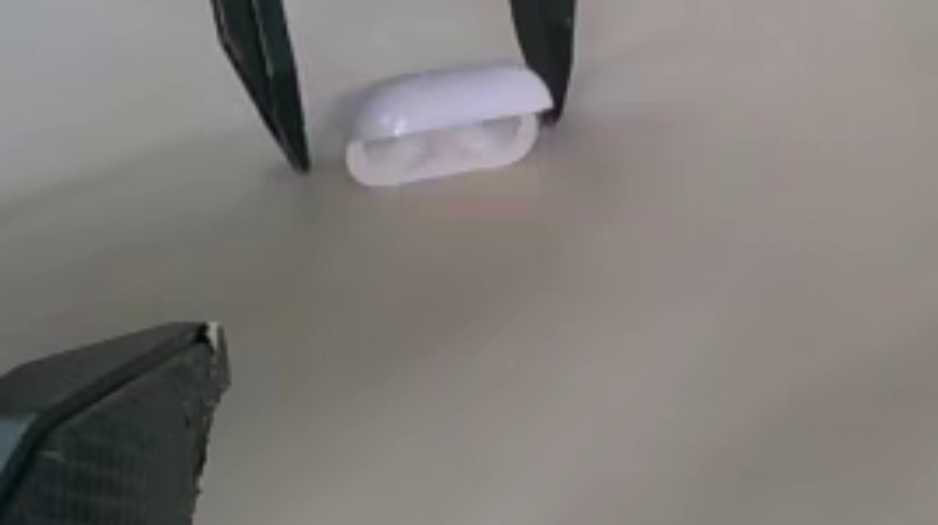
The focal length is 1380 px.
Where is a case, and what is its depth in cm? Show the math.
Position in the image: (449, 117)
Opposite edges: (348, 140), (552, 106)
Size in pixels = sqrt((552 - 348)**2 + (140 - 106)**2) = 207 px
Real size ~ 5.9 cm
Depth = focal length * real size / size in pixels = 1380 * 5.9 / 207 = 39.3 cm
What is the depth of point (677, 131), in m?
0.417
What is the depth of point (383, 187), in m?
0.391
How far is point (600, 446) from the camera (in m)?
0.302
